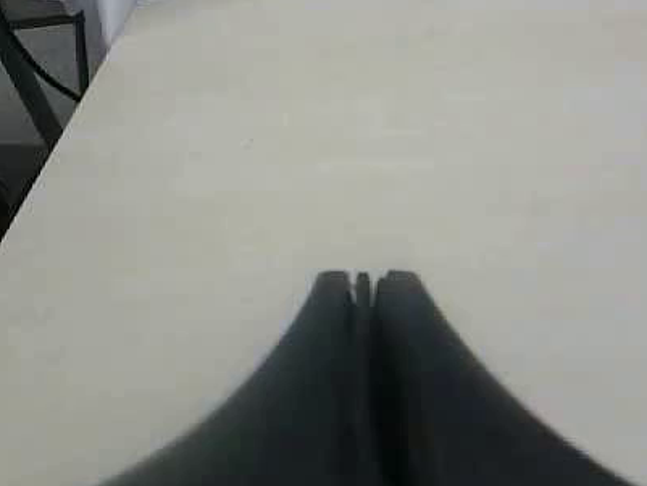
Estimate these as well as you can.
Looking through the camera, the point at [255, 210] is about seventeen inches away.
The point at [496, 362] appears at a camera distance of thirteen inches.
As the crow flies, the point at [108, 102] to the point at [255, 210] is seven inches.
